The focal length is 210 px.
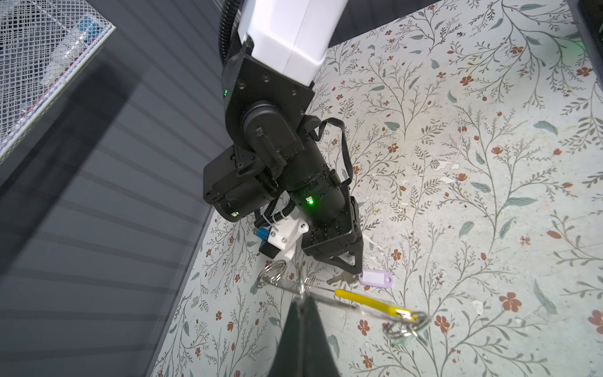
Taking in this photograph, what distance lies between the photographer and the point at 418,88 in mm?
414

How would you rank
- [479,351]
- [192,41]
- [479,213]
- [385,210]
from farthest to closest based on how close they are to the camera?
[192,41], [385,210], [479,213], [479,351]

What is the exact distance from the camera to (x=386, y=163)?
0.383 m

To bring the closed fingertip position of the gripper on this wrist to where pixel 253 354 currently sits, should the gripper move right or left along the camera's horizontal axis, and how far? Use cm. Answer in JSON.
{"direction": "left", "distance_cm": 8.0}

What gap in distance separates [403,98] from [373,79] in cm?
9.8

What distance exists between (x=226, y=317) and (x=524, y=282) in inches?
17.98

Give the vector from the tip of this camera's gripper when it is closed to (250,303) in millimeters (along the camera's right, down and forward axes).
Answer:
(-96, 153, 307)

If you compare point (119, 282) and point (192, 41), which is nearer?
point (119, 282)

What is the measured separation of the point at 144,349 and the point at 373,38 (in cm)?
89.7

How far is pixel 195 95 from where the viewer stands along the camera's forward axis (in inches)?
23.32

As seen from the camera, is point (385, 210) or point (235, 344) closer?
point (385, 210)

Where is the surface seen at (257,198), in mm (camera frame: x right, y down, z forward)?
(-48, 10, 231)

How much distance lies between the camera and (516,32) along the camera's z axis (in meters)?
0.362

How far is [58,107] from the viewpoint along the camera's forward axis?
1.242ft

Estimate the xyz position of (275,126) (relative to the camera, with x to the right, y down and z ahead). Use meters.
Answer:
(-0.020, -0.044, 0.160)

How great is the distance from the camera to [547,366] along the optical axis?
0.204 metres

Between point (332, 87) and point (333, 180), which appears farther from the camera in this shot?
point (332, 87)

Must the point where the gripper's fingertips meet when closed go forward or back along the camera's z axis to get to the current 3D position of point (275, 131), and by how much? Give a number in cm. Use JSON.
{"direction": "forward", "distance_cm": 6.8}

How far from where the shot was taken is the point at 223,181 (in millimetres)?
214

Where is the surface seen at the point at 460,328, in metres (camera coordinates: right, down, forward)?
(0.184, 0.151, 0.246)

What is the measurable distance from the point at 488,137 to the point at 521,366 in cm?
26.6

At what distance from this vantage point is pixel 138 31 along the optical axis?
0.481 metres

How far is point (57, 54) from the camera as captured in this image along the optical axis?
0.322 metres

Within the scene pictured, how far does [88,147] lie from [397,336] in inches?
24.05

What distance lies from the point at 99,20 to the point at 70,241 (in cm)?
36.2

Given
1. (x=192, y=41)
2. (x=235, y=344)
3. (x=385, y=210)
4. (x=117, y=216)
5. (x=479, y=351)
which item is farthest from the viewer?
(x=192, y=41)

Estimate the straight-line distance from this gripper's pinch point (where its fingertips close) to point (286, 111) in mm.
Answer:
130
